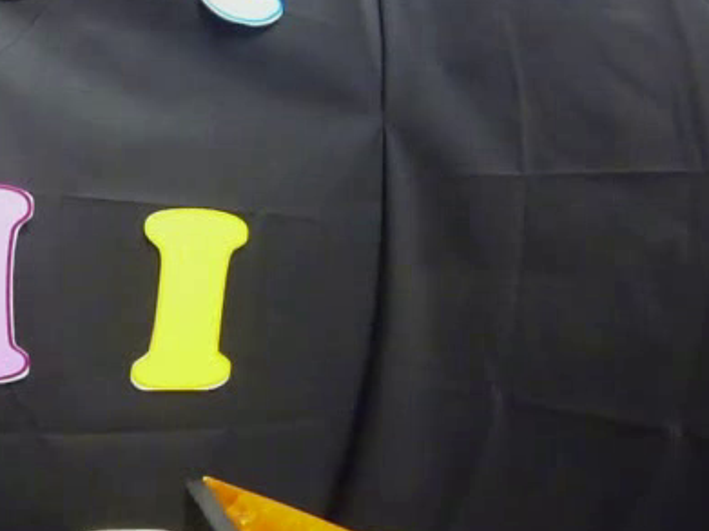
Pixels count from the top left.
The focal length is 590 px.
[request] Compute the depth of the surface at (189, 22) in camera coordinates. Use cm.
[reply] About 86.9 cm.
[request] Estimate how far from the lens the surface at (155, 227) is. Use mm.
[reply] About 854 mm.
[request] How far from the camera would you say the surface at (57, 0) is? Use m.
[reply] About 0.737 m.
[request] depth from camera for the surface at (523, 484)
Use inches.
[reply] About 36.2 in.
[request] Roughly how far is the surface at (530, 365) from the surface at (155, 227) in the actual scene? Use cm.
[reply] About 65.8 cm.
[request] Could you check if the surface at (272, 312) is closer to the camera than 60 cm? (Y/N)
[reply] N.
